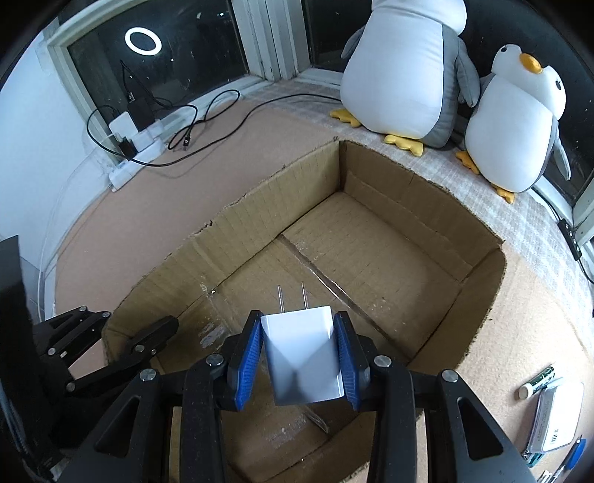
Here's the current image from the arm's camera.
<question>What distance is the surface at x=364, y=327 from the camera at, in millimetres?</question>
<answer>162 mm</answer>
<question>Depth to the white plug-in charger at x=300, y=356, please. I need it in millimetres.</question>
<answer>98 mm</answer>
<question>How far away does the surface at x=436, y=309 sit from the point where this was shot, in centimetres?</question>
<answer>15.8 cm</answer>
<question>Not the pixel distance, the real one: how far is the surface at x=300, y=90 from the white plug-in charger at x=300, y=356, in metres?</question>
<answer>0.504 m</answer>
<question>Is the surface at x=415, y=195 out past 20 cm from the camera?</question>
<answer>No</answer>
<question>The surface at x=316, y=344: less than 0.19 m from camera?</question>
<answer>Yes</answer>
